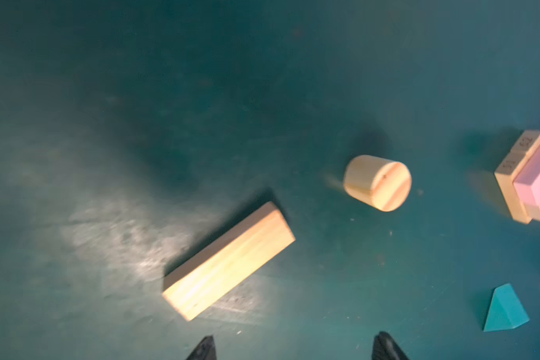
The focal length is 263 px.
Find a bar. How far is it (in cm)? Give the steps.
Position in the image: (228, 261)
Edge pixels: (212, 241), (241, 281)
Size in pixels = sqrt((241 - 212)^2 + (281 - 241)^2) = 49 px
Actual size ≈ 2.7 cm
Depth = focal length * actual size / size in pixels = 263 * 2.7 / 49 = 14.5 cm
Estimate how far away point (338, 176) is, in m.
0.180
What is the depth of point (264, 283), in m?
0.179
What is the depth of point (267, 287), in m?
0.181
